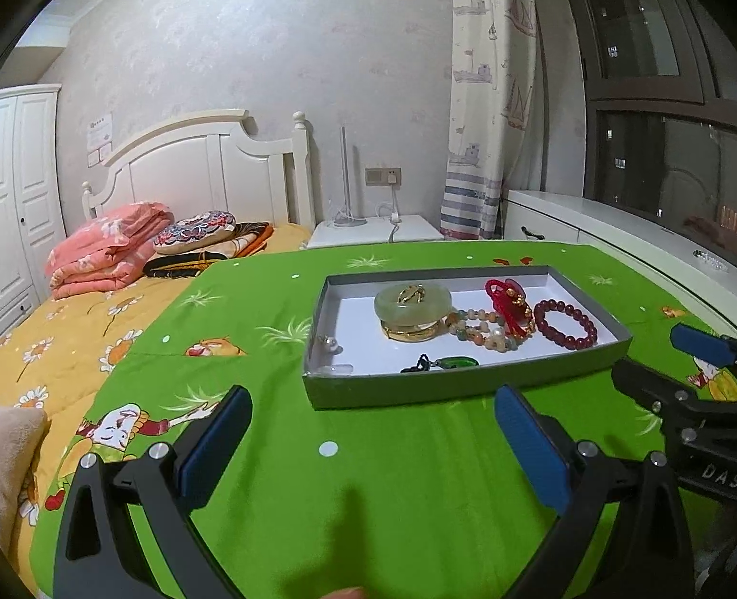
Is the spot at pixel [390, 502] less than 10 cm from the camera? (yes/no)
no
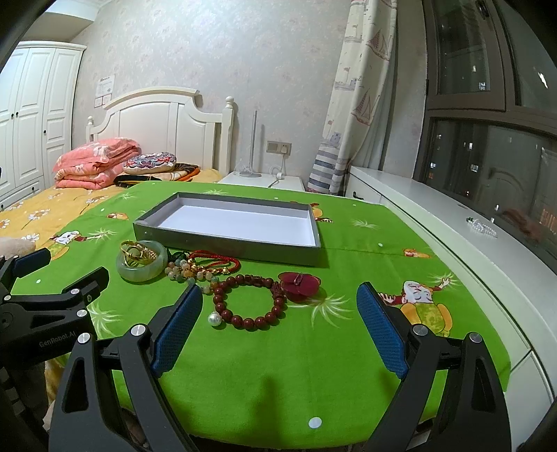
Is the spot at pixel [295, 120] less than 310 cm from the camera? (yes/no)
yes
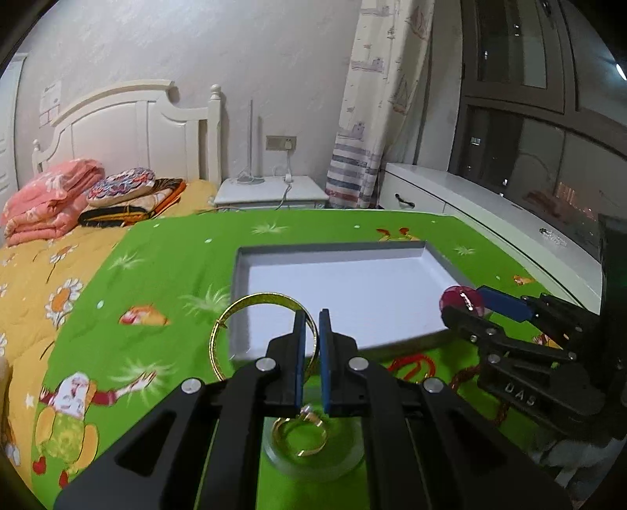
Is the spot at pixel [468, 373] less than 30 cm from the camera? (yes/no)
yes
